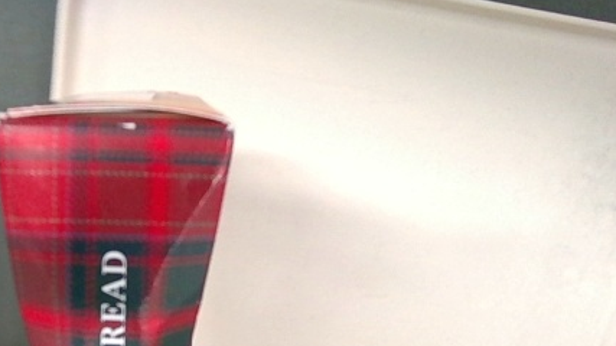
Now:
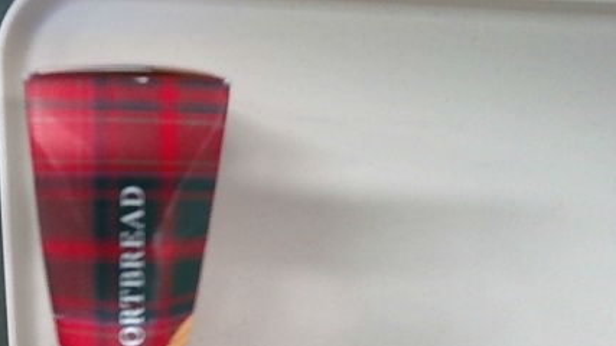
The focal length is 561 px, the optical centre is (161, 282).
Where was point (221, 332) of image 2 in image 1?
hidden
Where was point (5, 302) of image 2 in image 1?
hidden
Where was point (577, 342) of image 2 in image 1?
[475, 282]
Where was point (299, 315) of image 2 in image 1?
[262, 228]
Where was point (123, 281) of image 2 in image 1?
moved
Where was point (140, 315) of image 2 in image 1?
moved
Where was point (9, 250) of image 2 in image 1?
hidden
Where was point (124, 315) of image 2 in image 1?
moved
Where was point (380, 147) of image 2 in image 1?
[338, 106]
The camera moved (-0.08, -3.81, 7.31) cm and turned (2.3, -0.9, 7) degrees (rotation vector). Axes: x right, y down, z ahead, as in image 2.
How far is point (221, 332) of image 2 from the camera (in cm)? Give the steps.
Same point in image 1: hidden, so can't triangulate
Estimated depth ≈ 23.6 cm
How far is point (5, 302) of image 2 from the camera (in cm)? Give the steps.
Same point in image 1: hidden, so can't triangulate
Estimated depth ≈ 22.3 cm
